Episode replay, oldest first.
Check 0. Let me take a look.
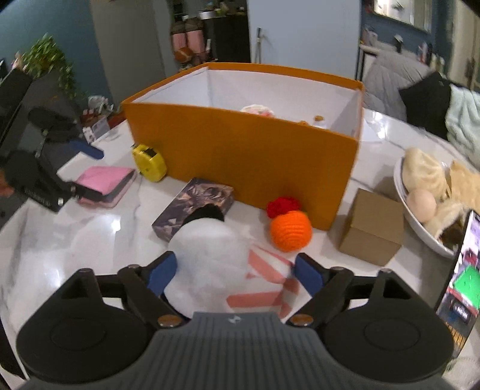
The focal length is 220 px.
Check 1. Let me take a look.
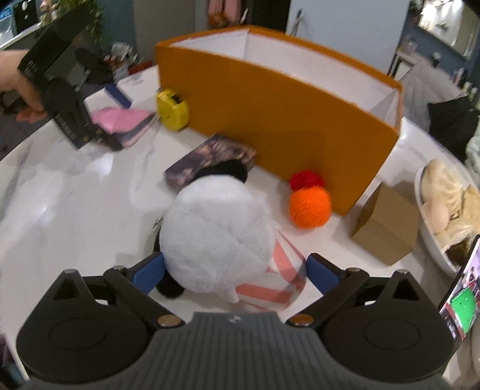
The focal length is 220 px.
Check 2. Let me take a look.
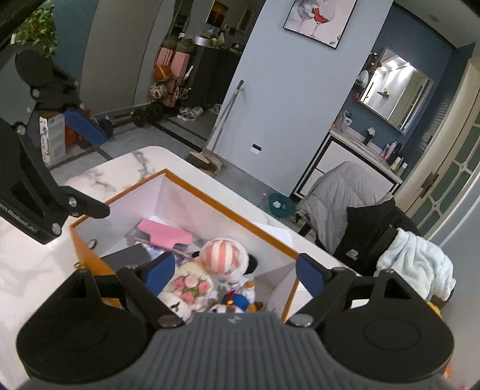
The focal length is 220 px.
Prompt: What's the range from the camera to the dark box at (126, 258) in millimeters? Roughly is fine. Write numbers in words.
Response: Two hundred seventy-seven millimetres.

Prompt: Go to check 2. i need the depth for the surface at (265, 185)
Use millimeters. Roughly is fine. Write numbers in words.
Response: Two thousand eighty-five millimetres.

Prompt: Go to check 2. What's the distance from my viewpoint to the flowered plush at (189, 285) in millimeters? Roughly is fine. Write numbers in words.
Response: Two hundred eighty-nine millimetres.

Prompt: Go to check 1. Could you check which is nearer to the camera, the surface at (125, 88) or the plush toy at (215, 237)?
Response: The plush toy at (215, 237).

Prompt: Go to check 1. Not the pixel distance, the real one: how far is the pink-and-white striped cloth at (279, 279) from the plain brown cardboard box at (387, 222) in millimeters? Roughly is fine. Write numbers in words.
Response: One hundred thirty-two millimetres.

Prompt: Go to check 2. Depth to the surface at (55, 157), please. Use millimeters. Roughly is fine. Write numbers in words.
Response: One thousand three hundred fifty-three millimetres.

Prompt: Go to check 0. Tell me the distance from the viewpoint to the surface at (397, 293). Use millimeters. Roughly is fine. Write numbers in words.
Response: Sixty-eight millimetres.

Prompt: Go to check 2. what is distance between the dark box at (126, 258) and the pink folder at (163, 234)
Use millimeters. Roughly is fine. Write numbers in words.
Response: One hundred eight millimetres.

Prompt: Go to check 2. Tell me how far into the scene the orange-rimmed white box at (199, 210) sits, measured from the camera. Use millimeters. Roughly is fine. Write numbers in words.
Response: Four hundred one millimetres.

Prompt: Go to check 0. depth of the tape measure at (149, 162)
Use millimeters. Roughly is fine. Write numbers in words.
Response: Two hundred eighty-two millimetres.

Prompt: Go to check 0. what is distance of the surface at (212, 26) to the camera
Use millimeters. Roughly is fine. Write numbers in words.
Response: Two thousand one hundred ninety-one millimetres.

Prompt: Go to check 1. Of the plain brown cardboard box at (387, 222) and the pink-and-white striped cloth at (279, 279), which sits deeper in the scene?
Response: The plain brown cardboard box.

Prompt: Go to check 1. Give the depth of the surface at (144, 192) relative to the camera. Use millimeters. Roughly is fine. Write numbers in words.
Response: Two hundred thirty millimetres.

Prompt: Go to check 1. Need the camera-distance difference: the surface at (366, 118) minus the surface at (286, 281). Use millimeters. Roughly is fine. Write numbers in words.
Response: Thirty-two millimetres.

